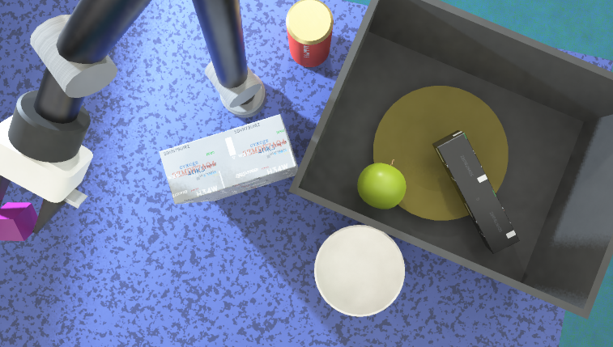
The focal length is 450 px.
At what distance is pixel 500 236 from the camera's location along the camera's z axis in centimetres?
68.0

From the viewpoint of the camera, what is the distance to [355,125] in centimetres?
73.6

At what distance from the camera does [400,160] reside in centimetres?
72.8

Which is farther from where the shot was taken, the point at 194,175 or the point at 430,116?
the point at 430,116

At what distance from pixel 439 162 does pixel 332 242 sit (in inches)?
8.45

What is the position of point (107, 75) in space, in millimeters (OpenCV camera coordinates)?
(-198, -98, 452)

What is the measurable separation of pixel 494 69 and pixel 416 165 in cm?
18.6

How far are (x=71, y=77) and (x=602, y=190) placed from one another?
25.95 inches

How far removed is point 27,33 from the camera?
2.459ft

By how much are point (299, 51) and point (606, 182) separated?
1.524 feet

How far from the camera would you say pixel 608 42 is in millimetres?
1513

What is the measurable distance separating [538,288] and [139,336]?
0.616 m

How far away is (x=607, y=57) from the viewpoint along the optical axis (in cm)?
151.1

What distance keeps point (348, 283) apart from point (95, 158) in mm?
455

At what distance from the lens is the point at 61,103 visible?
0.453 m

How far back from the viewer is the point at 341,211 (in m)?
0.564

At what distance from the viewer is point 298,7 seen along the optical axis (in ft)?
2.047

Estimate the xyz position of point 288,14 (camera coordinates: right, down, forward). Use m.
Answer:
(-0.025, -0.220, 0.625)

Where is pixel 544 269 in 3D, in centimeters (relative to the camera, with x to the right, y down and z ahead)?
(35.4, 14.3, 67.2)
